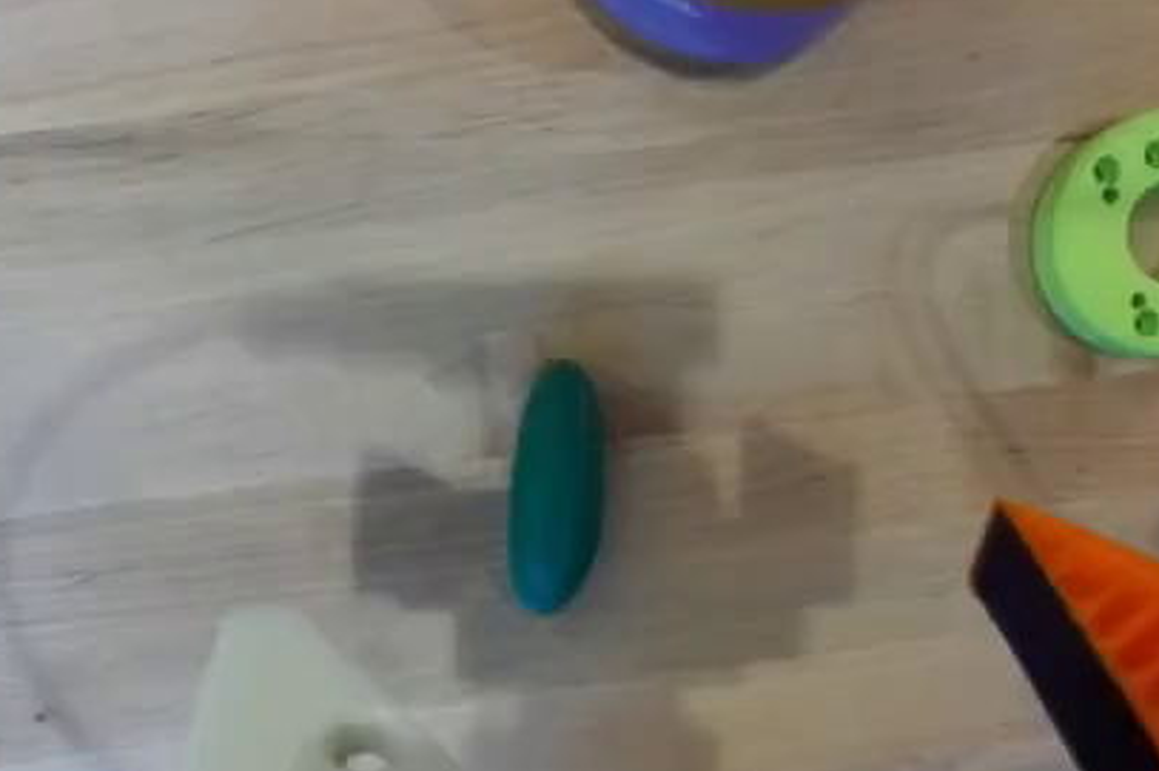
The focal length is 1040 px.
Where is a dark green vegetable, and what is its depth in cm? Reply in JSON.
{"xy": [559, 456], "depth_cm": 36.2}
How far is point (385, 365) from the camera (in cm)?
38.6
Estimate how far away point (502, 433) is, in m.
0.390
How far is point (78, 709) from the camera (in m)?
0.390
